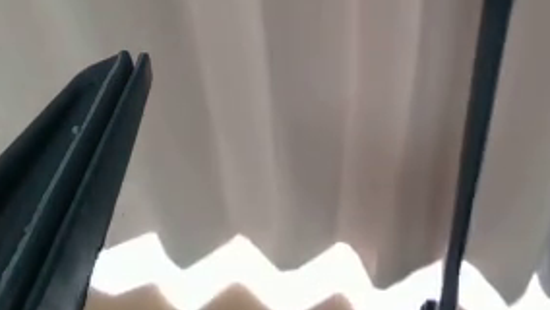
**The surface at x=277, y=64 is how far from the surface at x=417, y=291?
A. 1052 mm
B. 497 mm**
B

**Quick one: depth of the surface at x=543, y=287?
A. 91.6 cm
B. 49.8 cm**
A

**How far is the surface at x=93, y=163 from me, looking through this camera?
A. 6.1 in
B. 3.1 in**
A

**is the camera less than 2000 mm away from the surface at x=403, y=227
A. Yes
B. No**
A

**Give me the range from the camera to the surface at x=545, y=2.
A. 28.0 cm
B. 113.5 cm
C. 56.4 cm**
C

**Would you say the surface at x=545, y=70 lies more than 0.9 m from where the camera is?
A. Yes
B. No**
B

